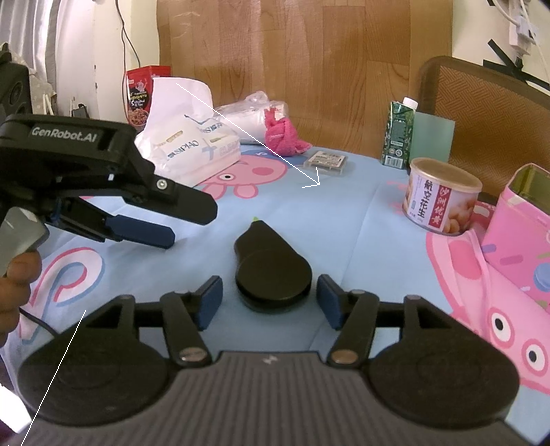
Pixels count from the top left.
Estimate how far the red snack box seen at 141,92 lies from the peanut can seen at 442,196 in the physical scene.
60.2 cm
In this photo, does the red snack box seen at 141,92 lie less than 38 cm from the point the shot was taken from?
nope
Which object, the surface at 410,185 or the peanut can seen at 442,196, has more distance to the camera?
the surface at 410,185
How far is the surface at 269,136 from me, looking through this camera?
40.2 cm
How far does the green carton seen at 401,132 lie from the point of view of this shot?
38.5 cm
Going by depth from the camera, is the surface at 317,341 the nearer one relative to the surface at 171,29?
yep
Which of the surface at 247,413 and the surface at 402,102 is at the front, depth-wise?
the surface at 247,413
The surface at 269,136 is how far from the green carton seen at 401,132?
22.9 cm
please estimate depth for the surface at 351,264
18.2 cm
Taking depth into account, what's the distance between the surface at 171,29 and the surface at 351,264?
76.4 cm
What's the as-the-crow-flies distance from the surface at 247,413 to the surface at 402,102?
54.0 cm
